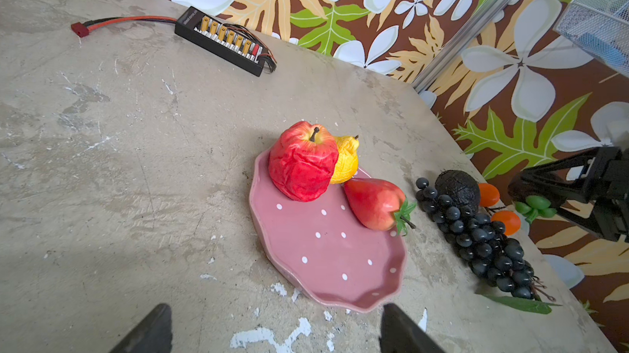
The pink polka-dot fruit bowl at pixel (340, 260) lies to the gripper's right.
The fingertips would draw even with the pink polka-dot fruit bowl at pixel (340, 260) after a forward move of 13.7 centimetres.
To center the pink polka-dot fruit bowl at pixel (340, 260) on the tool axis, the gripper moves 6.6 centimetres right and 10.6 centimetres down.
